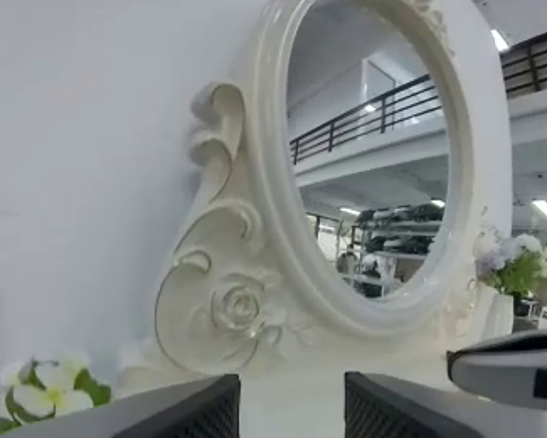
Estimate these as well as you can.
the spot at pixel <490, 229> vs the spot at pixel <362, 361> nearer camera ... the spot at pixel <362, 361>
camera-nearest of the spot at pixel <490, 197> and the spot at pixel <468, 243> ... the spot at pixel <468, 243>
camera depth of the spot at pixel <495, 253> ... 482 mm
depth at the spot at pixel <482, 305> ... 492 mm
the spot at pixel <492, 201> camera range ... 562 mm
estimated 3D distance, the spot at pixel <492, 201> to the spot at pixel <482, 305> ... 288 mm
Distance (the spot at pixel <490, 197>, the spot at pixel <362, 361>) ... 569 mm
